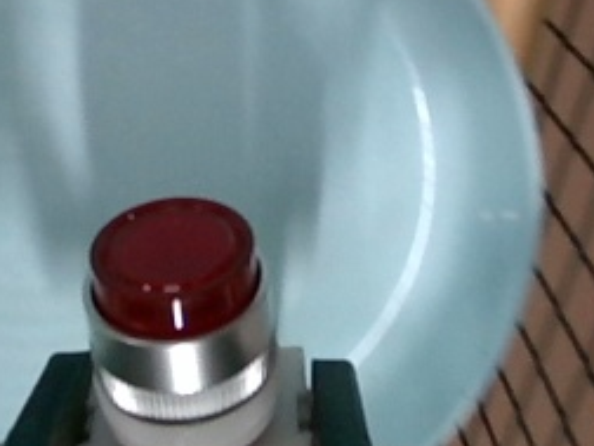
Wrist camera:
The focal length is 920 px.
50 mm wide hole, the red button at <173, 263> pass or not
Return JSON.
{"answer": true}
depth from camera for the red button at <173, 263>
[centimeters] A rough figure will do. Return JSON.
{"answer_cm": 12}
